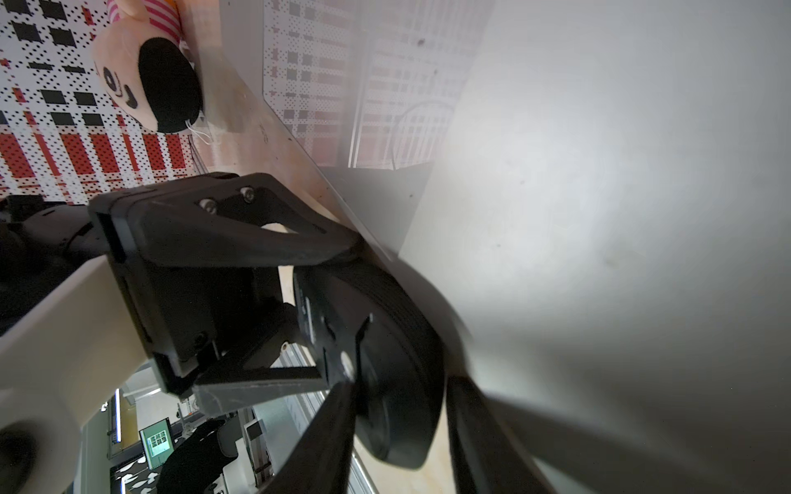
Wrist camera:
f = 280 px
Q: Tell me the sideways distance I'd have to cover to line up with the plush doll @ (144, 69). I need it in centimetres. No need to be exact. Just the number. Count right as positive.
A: -29
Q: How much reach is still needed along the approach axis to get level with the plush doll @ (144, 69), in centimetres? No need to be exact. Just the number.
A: 29
